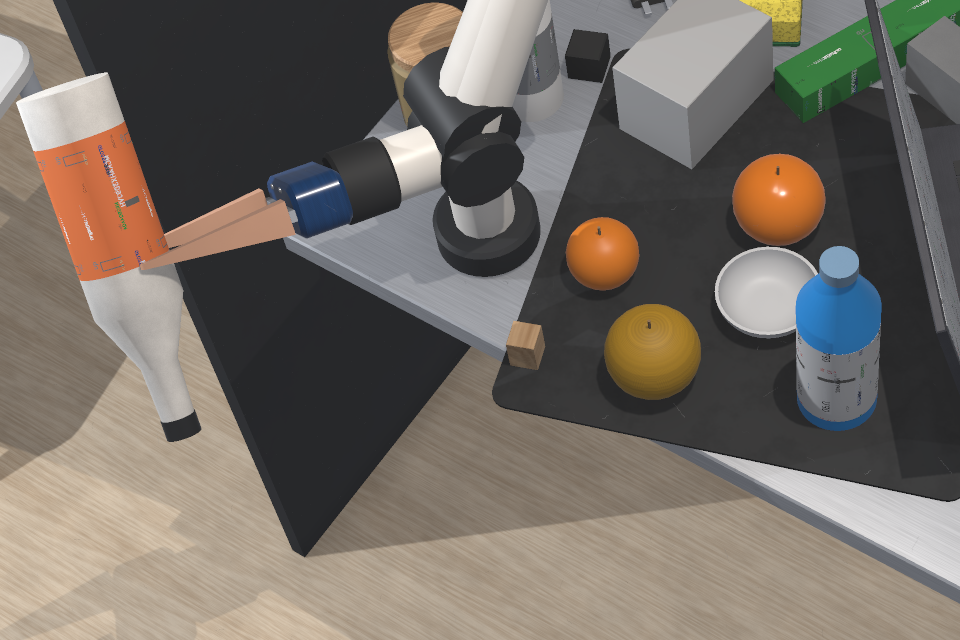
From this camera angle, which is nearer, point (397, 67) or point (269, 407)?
point (397, 67)

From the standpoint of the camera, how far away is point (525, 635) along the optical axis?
8.587 feet

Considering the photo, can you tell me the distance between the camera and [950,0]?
1.979 meters

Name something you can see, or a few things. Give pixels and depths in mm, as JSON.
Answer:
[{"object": "block", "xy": [525, 345], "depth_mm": 1835}]

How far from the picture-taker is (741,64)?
1928mm

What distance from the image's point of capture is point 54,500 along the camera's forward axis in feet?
9.220

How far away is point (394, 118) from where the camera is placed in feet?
6.692

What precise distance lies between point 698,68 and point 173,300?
20.34 inches

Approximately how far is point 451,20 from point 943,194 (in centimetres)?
46.5

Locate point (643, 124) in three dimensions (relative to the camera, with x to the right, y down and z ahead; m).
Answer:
(0.149, -0.178, 1.957)

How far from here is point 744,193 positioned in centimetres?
185.9

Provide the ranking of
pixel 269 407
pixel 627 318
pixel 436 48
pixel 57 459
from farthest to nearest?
1. pixel 57 459
2. pixel 269 407
3. pixel 436 48
4. pixel 627 318

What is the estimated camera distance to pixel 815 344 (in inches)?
66.60

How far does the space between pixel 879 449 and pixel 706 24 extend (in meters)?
0.424

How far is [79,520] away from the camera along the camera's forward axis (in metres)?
2.789

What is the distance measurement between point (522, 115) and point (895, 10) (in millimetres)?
357

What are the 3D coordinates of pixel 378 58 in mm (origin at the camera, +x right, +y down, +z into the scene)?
(-110, -283, 2331)
